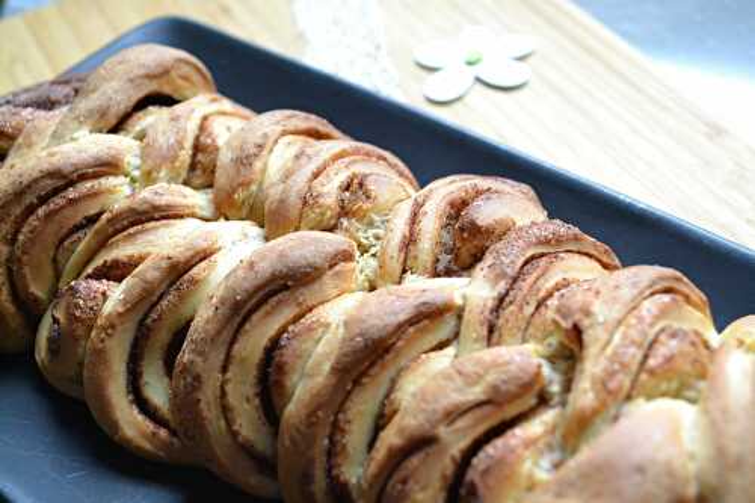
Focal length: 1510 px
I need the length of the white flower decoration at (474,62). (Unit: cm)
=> About 4 cm
